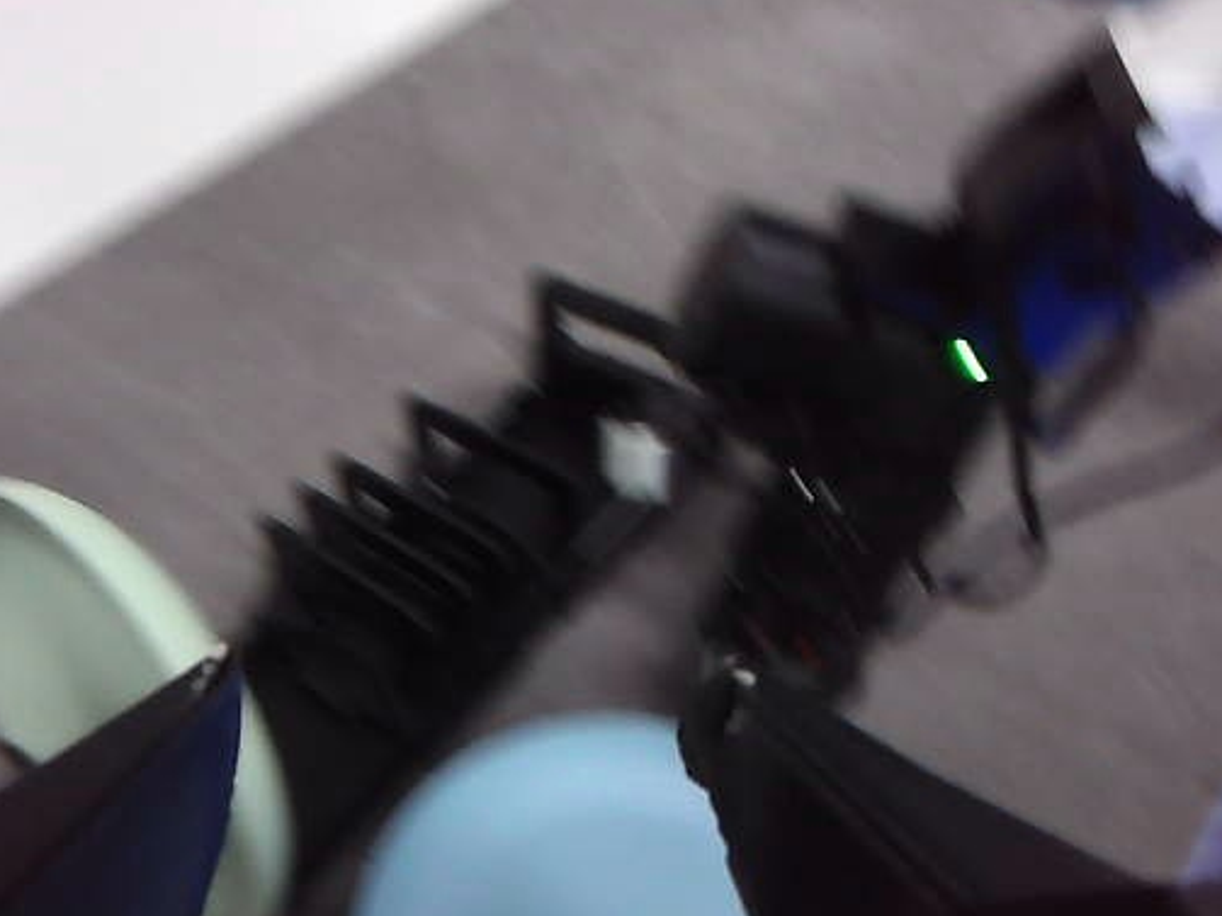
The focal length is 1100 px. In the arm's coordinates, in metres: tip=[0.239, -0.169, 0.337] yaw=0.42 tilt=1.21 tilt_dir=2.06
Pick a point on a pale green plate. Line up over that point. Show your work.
Pale green plate: pixel (66, 630)
Spot straight below the gripper: below the picture
Error right in the picture ≈ -0.203 m
Error up in the picture ≈ 0.207 m
Picture right, in the arm's axes = (cos(yaw), sin(yaw)) = (cos(0.42), sin(0.42)) = (0.913, 0.408)
Picture up, in the arm's axes = (-sin(yaw), cos(yaw)) = (-0.408, 0.913)
Move = error right × picture right + error up × picture up = -0.203 × (0.913, 0.408) + 0.207 × (-0.408, 0.913) = (-0.270, 0.106) m
Target = tip + move = (0.239, -0.169) + (-0.270, 0.106) = (-0.031, -0.063) m
Distance to move = √((-0.270)² + 0.106²) = 0.290 m
Lined up before the move (within 0.02 m)? 0.290 ≥ 0.02, so no
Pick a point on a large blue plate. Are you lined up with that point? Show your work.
Large blue plate: pixel (562, 897)
Spot straight below the gripper: below the picture
Error right in the picture ≈ -0.023 m
Error up in the picture ≈ 0.135 m
Picture right, in the arm's axes = (cos(yaw), sin(yaw)) = (cos(0.42), sin(0.42)) = (0.913, 0.408)
Picture up, in the arm's axes = (-sin(yaw), cos(yaw)) = (-0.408, 0.913)
Move = error right × picture right + error up × picture up = -0.023 × (0.913, 0.408) + 0.135 × (-0.408, 0.913) = (-0.076, 0.114) m
Target = tip + move = (0.239, -0.169) + (-0.076, 0.114) = (0.163, -0.055) m
Distance to move = √((-0.076)² + 0.114²) = 0.137 m
Lined up (within 0.02 m)? 0.137 ≥ 0.02, so no
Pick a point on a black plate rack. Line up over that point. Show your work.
Black plate rack: pixel (453, 533)
Spot straight below the gripper: below the picture
Error right in the picture ≈ -0.052 m
Error up in the picture ≈ 0.263 m
Picture right, in the arm's axes = (cos(yaw), sin(yaw)) = (cos(0.42), sin(0.42)) = (0.913, 0.408)
Picture up, in the arm's axes = (-sin(yaw), cos(yaw)) = (-0.408, 0.913)
Move = error right × picture right + error up × picture up = -0.052 × (0.913, 0.408) + 0.263 × (-0.408, 0.913) = (-0.155, 0.219) m
Target = tip + move = (0.239, -0.169) + (-0.155, 0.219) = (0.084, 0.050) m
Distance to move = √((-0.155)² + 0.219²) = 0.268 m
Lined up before the move (within 0.02 m)? 0.268 ≥ 0.02, so no
